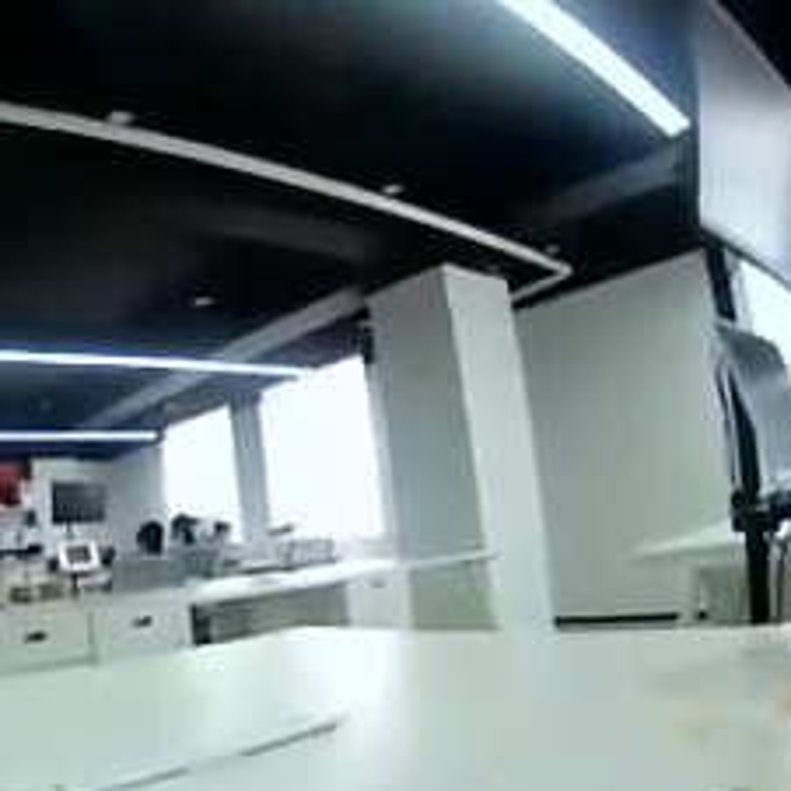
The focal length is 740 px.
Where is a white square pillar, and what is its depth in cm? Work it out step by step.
Location: (446, 344)
Opposite edges: (386, 460), (532, 443)
Apparent span = √((532 - 386)² + (460 - 443)²) = 147 px
Real span ≈ 102.5 cm
Depth = focal length × real span / apparent span = 740 × 102.5 / 147 = 516.0 cm
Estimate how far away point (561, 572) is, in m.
5.47
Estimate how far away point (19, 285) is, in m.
4.48
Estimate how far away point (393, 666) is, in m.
0.93
